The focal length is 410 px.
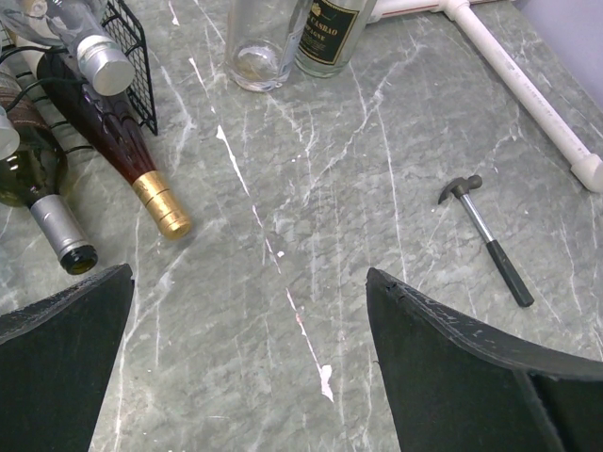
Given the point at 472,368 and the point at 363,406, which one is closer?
the point at 472,368

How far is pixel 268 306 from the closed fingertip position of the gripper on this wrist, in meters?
0.263

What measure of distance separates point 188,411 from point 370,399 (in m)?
0.170

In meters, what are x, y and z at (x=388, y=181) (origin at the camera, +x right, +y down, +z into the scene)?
(0.105, -0.055, 0.511)

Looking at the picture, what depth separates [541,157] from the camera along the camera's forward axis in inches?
23.61

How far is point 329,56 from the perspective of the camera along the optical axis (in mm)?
519

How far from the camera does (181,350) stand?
14.33 inches

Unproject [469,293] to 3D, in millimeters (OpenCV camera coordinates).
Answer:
(186, 75, 471)

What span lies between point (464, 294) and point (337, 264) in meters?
0.149

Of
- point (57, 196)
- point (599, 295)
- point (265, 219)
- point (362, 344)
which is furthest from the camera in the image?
point (599, 295)

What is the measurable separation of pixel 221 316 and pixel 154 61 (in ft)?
1.101

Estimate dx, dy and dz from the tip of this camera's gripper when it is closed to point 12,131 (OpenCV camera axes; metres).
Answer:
(-0.169, -0.080, 0.100)

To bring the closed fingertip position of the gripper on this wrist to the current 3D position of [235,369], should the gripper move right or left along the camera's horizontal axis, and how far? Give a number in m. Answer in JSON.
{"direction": "left", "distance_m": 0.042}

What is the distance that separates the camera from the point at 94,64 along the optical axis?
0.894 feet

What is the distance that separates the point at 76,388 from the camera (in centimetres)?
10.1

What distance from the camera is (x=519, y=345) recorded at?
86 millimetres

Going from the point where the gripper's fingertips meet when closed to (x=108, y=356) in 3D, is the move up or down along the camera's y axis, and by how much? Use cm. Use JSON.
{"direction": "down", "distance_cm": 2.3}

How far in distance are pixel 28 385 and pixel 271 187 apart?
39.2 centimetres

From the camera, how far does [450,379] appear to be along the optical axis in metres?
0.084

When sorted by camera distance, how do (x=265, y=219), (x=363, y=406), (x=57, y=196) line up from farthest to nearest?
(x=265, y=219) > (x=363, y=406) > (x=57, y=196)

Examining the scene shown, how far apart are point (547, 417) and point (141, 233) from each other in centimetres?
39.5

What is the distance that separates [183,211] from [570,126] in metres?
0.599

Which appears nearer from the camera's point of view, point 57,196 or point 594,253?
point 57,196

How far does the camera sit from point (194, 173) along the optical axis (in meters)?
0.445

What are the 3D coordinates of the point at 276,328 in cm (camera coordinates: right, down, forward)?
(-2.5, 10.0, 39.7)

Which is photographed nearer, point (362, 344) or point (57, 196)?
point (57, 196)

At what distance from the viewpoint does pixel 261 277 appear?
1.361ft
